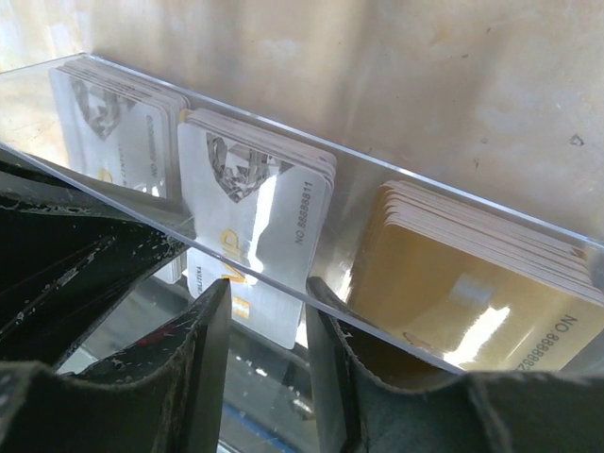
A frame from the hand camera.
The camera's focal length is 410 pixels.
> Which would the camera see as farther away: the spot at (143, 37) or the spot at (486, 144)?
the spot at (143, 37)
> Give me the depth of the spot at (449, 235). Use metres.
0.105 m
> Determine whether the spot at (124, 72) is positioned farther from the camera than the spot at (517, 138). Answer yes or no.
yes
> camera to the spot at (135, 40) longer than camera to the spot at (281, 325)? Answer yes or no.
no
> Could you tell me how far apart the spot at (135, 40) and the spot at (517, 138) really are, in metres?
0.128 m
